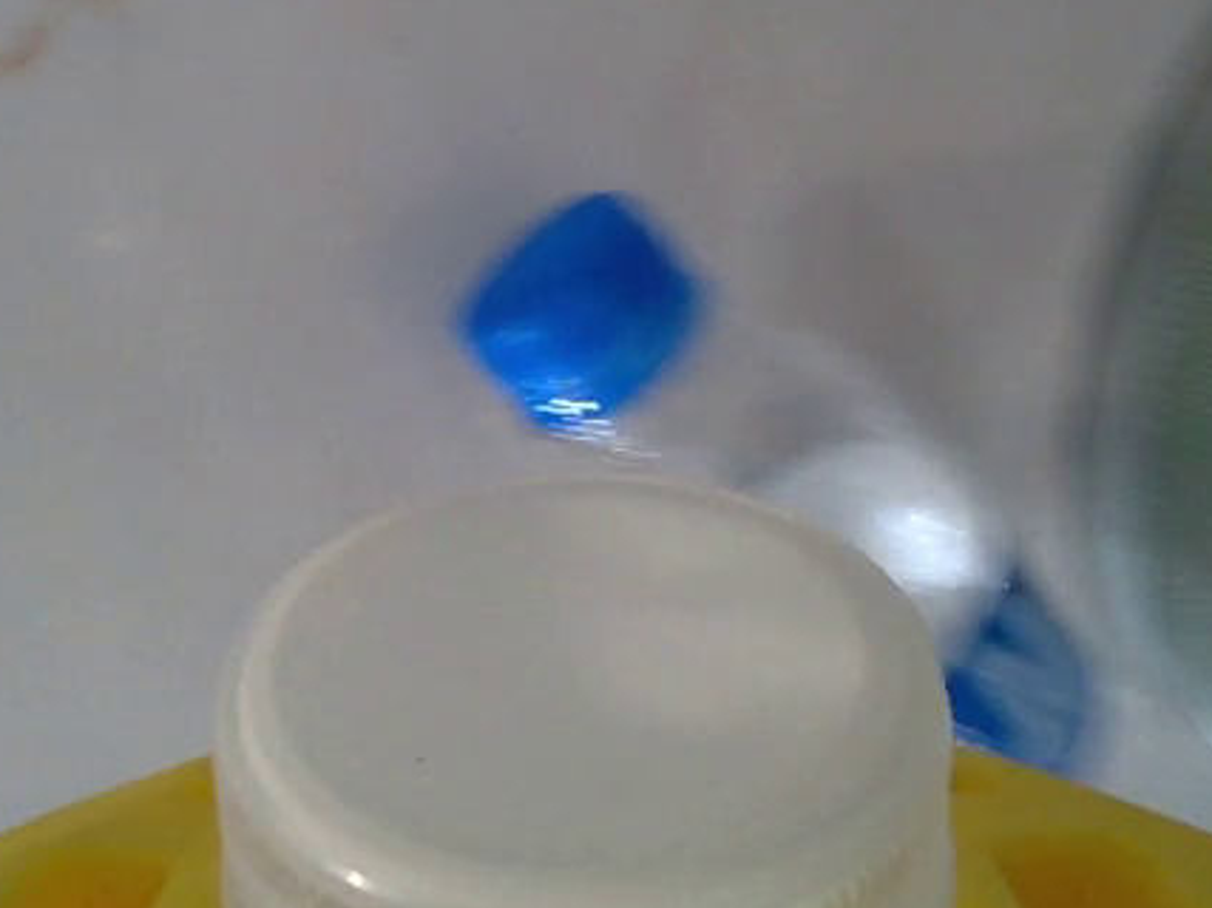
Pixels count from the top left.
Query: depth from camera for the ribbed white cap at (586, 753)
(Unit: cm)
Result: Roughly 6.2 centimeters
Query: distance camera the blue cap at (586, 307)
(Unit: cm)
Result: Roughly 14.0 centimeters
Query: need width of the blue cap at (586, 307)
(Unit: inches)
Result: Roughly 1.1 inches
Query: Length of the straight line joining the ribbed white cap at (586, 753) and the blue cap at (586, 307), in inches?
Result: Roughly 3.3 inches
